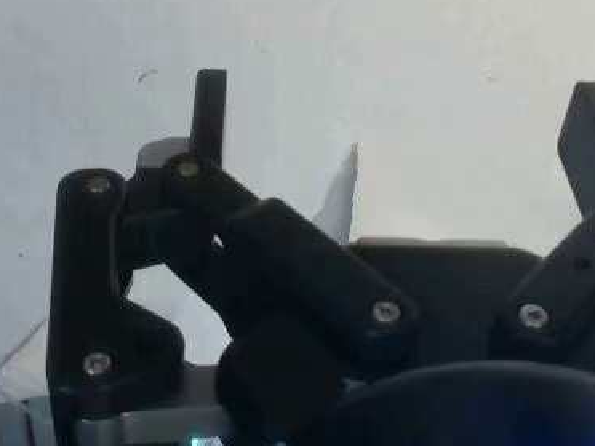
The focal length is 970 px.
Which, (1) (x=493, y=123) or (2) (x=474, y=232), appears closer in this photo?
(1) (x=493, y=123)

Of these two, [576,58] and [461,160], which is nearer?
[576,58]

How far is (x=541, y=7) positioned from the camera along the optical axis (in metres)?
0.604

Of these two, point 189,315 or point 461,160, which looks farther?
point 189,315

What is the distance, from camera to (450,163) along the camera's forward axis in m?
0.693

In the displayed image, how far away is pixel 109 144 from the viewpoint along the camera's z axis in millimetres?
684

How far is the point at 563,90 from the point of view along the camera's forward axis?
0.647 m

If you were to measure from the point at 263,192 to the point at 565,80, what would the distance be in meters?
0.221

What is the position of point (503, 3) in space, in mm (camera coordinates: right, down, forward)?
(124, -133, 602)

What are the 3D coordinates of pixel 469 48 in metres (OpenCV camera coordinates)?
(0.109, -0.110, 0.626)

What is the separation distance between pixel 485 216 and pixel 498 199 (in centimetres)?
1.9

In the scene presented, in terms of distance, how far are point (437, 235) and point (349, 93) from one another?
0.150 metres

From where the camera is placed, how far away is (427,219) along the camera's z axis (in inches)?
28.72

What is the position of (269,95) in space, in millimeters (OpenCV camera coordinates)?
(-19, -86, 652)

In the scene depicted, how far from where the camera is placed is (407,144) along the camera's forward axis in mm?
681

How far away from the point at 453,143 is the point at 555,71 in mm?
83

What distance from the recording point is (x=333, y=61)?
632 millimetres

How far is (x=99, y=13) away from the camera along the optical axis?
0.608m

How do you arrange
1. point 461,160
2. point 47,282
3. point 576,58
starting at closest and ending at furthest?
point 576,58
point 461,160
point 47,282

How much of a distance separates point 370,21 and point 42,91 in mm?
224

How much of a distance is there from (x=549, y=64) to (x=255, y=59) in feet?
0.616

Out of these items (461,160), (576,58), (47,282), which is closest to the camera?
(576,58)

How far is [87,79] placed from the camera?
644mm
